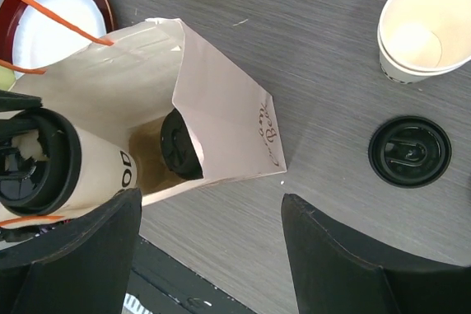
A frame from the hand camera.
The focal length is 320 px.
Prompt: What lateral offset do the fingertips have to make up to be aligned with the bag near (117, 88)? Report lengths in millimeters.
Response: 102 millimeters to the left

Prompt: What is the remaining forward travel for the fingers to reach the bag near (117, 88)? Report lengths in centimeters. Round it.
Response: 19 centimeters

